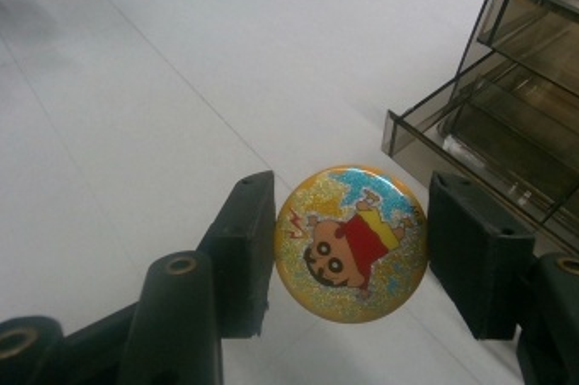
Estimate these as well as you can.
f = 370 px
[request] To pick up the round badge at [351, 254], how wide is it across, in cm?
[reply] Looks like 3.5 cm.
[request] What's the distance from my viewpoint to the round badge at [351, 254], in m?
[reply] Close to 0.084 m.
